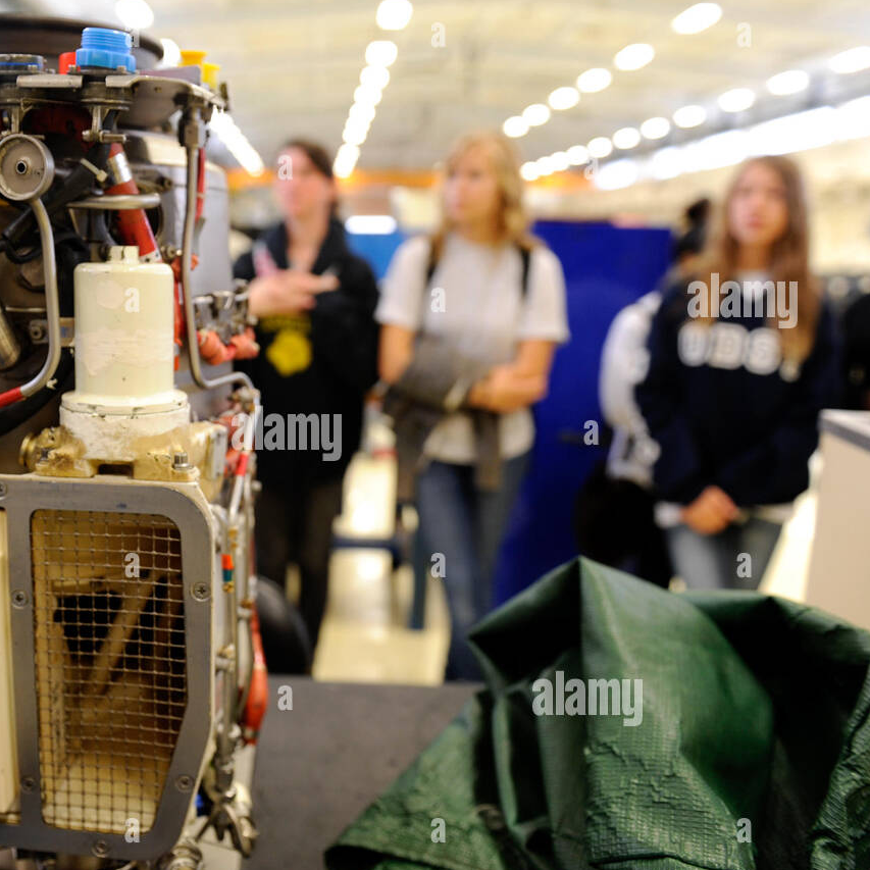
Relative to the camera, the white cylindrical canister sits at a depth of 93.4 cm.
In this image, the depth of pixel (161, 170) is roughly 103.2 cm.
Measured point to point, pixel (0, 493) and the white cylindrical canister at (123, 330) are 16.6 cm apart.
